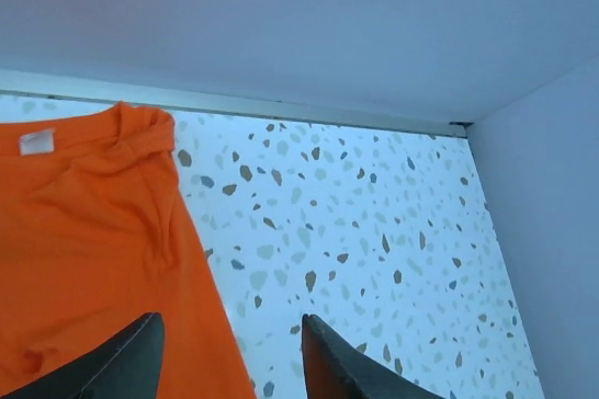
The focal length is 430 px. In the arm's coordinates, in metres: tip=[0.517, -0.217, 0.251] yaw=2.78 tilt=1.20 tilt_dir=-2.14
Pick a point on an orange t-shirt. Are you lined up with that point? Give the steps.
Orange t-shirt: pixel (32, 255)
Going straight down, the gripper lands at: (103, 358)
Error right in the image ≈ -0.064 m
Error up in the image ≈ 0.076 m
Image right, in the arm's axes = (cos(yaw), sin(yaw)) = (cos(2.78), sin(2.78)) = (-0.935, 0.354)
Image up, in the arm's axes = (-sin(yaw), cos(yaw)) = (-0.354, -0.935)
Move = error right × image right + error up × image up = -0.064 × (-0.935, 0.354) + 0.076 × (-0.354, -0.935) = (0.033, -0.094) m
New position = tip + move = (0.517, -0.217) + (0.033, -0.094) = (0.550, -0.311) m
Length of the move = √(0.033² + (-0.094)²) = 0.100 m
Lined up (within 0.02 m)? 0.100 ≥ 0.02, so no
